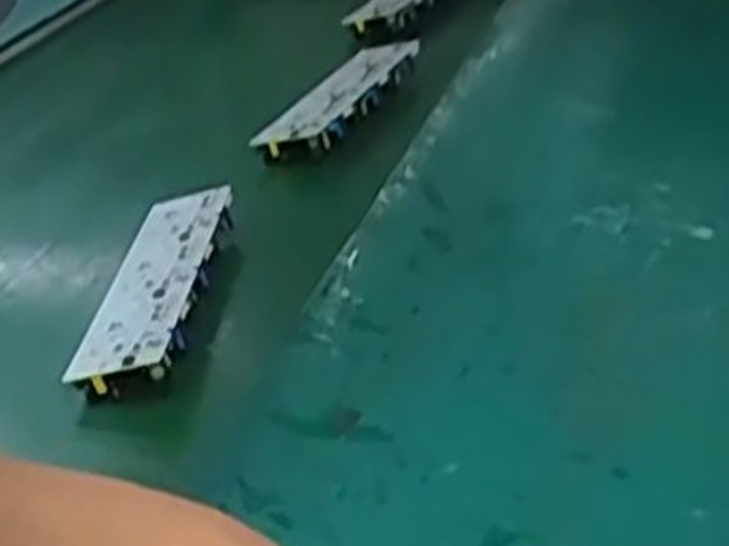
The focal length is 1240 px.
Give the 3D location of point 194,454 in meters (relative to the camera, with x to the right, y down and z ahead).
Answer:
(-0.090, 0.097, 0.654)

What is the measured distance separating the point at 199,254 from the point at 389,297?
5.43 inches

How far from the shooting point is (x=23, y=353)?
766 mm

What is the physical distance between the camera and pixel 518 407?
27.31 inches

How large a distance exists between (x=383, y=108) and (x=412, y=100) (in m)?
0.033

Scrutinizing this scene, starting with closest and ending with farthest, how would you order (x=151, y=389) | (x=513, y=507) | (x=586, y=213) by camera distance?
(x=513, y=507)
(x=151, y=389)
(x=586, y=213)

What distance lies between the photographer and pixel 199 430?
67.5 centimetres

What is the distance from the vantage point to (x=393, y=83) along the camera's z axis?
1.167 metres

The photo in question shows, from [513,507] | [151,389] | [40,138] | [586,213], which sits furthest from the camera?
[40,138]

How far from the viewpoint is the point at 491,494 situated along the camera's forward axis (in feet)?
2.024

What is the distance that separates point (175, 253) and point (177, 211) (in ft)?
0.243

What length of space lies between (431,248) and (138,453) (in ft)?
0.937

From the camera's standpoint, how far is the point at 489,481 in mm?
626

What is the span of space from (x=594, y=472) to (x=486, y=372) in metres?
0.103

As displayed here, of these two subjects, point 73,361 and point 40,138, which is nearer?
point 73,361

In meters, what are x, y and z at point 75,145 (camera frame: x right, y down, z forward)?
(-0.311, -0.138, 1.320)

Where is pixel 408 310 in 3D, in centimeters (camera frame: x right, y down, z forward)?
(2.8, 2.3, 77.5)

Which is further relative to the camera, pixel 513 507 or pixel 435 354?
pixel 435 354

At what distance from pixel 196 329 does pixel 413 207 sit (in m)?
0.197

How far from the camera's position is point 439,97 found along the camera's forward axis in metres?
1.132

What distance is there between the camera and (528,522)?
1.967ft

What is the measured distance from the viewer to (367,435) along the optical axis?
0.673m

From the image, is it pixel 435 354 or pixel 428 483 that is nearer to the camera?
pixel 428 483
